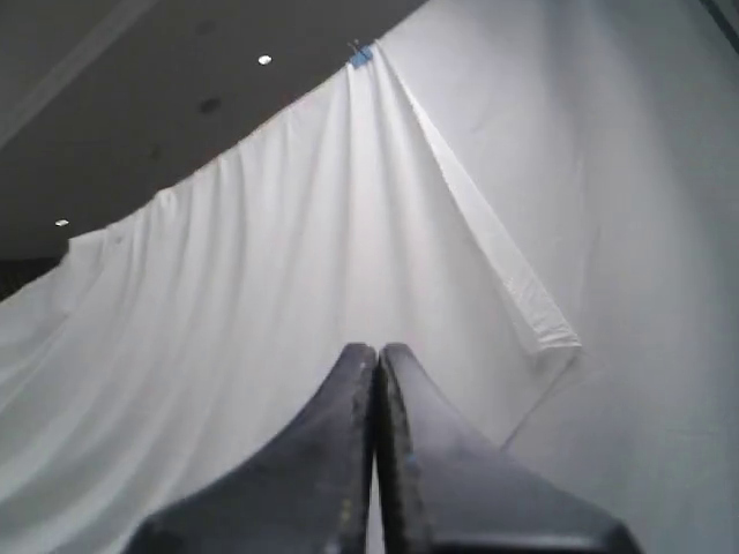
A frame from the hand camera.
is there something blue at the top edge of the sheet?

Yes, a small blue piece.

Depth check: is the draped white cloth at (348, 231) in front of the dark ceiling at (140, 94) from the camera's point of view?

Yes.

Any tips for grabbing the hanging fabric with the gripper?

Pinch a loose fold gently and avoid yanking it so it doesn't tear or come down.

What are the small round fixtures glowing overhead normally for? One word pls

Lighting

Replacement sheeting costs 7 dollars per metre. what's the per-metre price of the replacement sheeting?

7 dollars per metre

